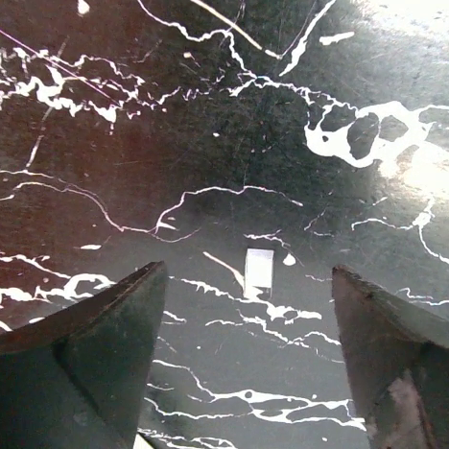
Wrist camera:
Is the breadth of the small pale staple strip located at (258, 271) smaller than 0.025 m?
yes
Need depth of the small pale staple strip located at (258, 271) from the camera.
around 6.9 in
